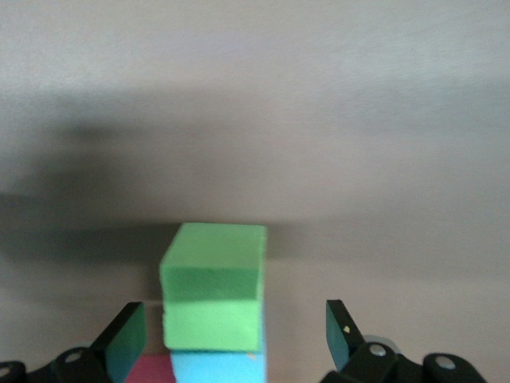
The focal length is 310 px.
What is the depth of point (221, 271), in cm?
16.7
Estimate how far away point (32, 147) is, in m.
0.214
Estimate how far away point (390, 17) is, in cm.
18.5
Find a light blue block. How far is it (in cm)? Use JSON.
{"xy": [194, 366], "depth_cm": 18.8}
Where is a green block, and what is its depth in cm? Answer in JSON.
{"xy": [211, 267], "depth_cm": 16.7}
